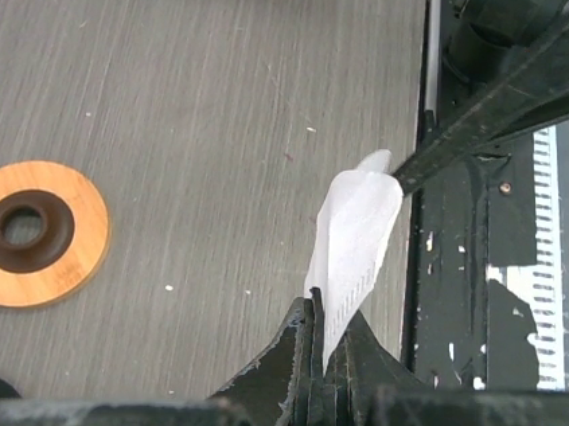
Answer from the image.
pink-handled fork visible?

No

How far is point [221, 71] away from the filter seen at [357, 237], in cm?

39.1 cm

